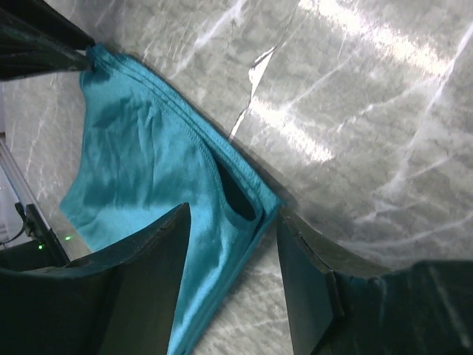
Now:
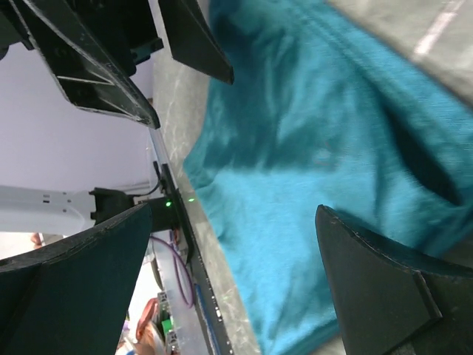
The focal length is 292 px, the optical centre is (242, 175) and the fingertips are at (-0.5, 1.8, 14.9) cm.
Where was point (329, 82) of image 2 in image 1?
[186, 144]
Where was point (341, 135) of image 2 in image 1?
[197, 180]
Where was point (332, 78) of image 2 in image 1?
[188, 141]
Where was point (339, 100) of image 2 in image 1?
[194, 157]
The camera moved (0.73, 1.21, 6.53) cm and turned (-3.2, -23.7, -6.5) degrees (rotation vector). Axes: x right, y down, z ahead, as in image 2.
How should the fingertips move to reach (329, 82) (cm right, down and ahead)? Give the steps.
In image 1: (186, 144)
Lens distortion: small
Corrected for the turn = (186, 144) rotated by (3.2, 23.7, 6.5) degrees = (313, 128)
Parallax in y = 128 − 82 = 46 px
Pixels from centre = 128 − 175 = -47 px
Depth = (focal length × move down − pixels from centre × move ahead) / parallax = (292 × 1.21 − (-47) × 6.53) / 46 = (353.32 − (-306.91)) / 46 = 660.23 / 46 = 14.4 cm
Right of the camera = (x − centre x) × depth / focal length = (329 − 242) × 14.4 / 292 = 4.3 cm
Down from the camera = (y − centre y) × depth / focal length = (82 − 175) × 14.4 / 292 = -4.6 cm
Offset = (right, down, depth) − fingertips = (4.3, -4.6, 14.4) − (-0.5, 1.8, 14.9) = (4.8, -6.4, -0.5) cm
Would closing now pinch that exact spot? no
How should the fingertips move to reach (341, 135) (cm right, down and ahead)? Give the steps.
In image 1: (197, 180)
Lens distortion: small
Corrected for the turn = (197, 180) rotated by (3.2, 23.7, 6.5) degrees = (320, 165)
Parallax in y = 165 − 135 = 30 px
Pixels from centre = 165 − 175 = -10 px
Depth = (focal length × move down − pixels from centre × move ahead) / parallax = (292 × 1.21 − (-10) × 6.53) / 30 = (353.32 − (-65.3)) / 30 = 418.62 / 30 = 14.0 cm
Right of the camera = (x − centre x) × depth / focal length = (341 − 242) × 14.0 / 292 = 4.7 cm
Down from the camera = (y − centre y) × depth / focal length = (135 − 175) × 14.0 / 292 = -1.9 cm
Offset = (right, down, depth) − fingertips = (4.7, -1.9, 14.0) − (-0.5, 1.8, 14.9) = (5.2, -3.7, -0.9) cm
Would closing now pinch that exact spot? no
